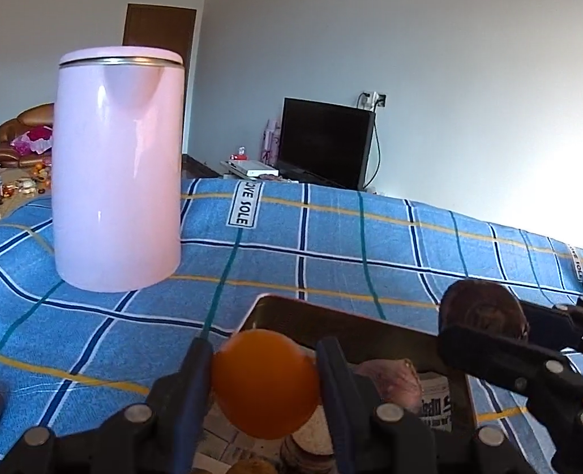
Please tell me the depth of the spot at pixel (414, 62) as seen from the camera. Report lengths in centimeters. Use a full sentence.
Measured from the camera, the spot at pixel (414, 62) is 152.5 cm away.
What is the depth value of the spot at pixel (430, 353) (centimeters)? Use a full sentence.
The estimated depth of the spot at pixel (430, 353) from the camera is 22.8 cm.
How far does the spot at pixel (466, 132) lie from the point of view of this shot (centimeters)? Use a full sentence.
The camera sees the spot at pixel (466, 132) at a depth of 136.8 cm.
What distance separates the spot at pixel (70, 426) from the spot at pixel (300, 44) (centimeters)? Reply in plain English.
Straight-line distance, the spot at pixel (70, 426) to the spot at pixel (300, 44): 258.3 cm.
For this photo, is the spot at pixel (300, 44) or the spot at pixel (15, 427) closer to the camera? Use a full sentence.
Depth-wise, of the spot at pixel (300, 44) and the spot at pixel (15, 427), the nearer is the spot at pixel (15, 427).
